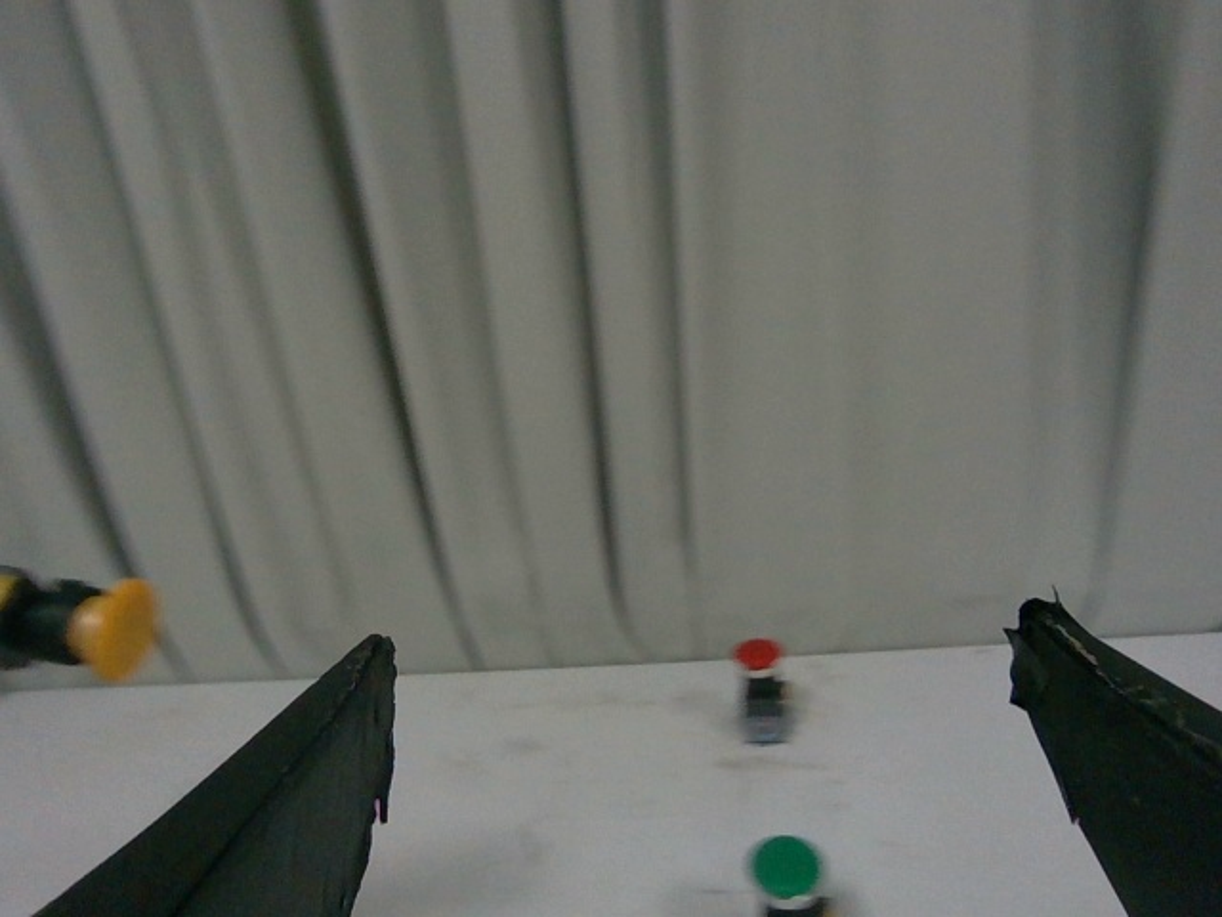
**Question:** Is it wrong to say that the yellow button at pixel (x=96, y=625) sits right of the red button at pixel (x=762, y=688) from the camera's point of view?
**Answer:** yes

**Question:** Would the red button at pixel (x=762, y=688) need a longer hook than the yellow button at pixel (x=96, y=625) to pull it in to the camera?
**Answer:** yes

**Question:** Suppose the red button at pixel (x=762, y=688) stays put and the yellow button at pixel (x=96, y=625) is blown toward it. Would the yellow button at pixel (x=96, y=625) drift to the right in the photo?
**Answer:** yes

